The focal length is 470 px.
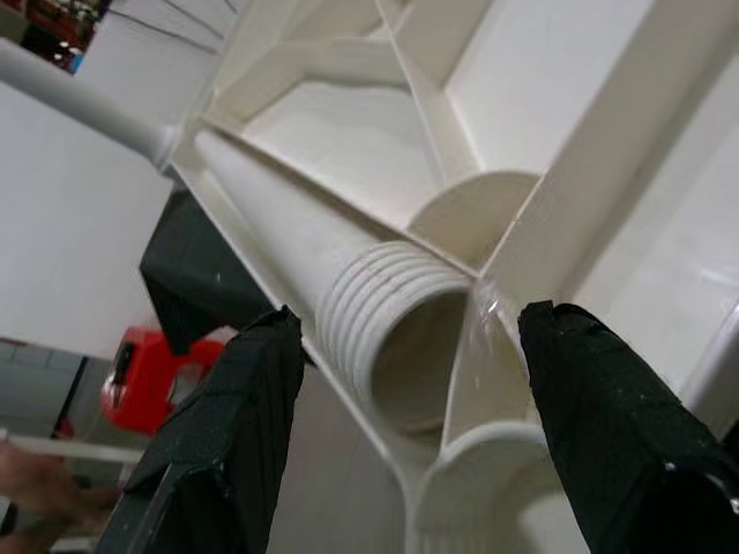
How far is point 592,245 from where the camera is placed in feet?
0.435

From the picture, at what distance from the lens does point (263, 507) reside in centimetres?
7.4

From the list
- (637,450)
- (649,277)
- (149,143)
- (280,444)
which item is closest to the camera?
(637,450)

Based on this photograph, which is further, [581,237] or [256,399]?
[581,237]

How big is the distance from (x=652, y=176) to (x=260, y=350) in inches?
4.61

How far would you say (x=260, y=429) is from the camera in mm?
74

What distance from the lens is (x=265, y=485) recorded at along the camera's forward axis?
75mm

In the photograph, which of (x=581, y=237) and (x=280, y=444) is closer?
(x=280, y=444)

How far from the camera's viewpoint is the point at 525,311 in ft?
0.328

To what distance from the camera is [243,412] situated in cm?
6.8

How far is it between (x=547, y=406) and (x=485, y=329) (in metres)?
0.029

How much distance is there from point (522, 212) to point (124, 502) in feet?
0.324

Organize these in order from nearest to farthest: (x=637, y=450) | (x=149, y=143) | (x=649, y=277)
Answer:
(x=637, y=450) < (x=649, y=277) < (x=149, y=143)

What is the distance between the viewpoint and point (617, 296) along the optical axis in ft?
0.417

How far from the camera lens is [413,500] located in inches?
4.17

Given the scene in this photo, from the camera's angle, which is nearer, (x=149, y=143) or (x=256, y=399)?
(x=256, y=399)

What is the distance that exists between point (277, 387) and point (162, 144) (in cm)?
52.6

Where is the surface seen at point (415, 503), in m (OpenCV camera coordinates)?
(0.011, 0.052, 0.106)

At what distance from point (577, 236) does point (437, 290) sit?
0.046m

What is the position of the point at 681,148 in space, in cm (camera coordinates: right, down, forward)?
(8.6, -3.4, 12.8)

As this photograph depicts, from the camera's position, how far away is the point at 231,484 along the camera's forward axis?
0.061m

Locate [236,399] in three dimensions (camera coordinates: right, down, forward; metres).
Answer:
(-0.020, 0.019, 0.070)
